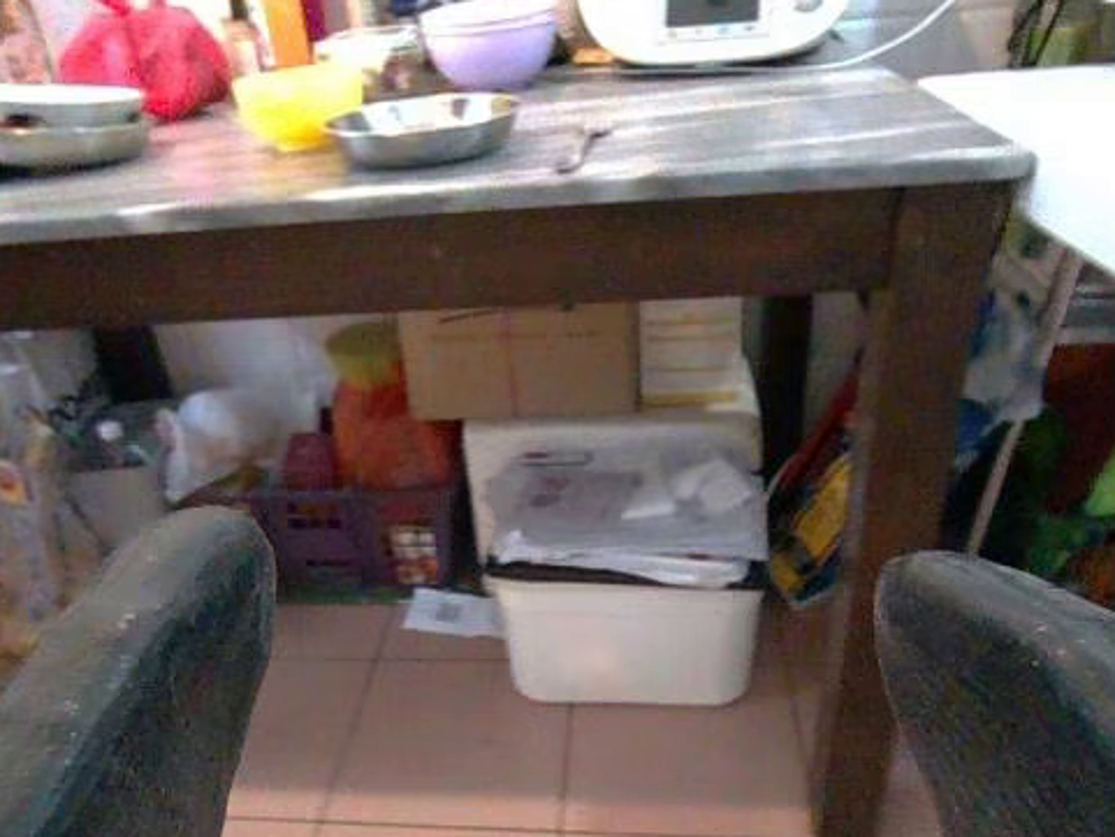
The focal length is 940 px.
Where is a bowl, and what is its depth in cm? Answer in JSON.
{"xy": [286, 105], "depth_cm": 75.2}
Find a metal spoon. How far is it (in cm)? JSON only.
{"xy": [589, 133], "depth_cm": 72.6}
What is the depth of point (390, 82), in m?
0.980
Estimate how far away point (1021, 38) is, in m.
1.057
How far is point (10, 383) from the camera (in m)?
1.256
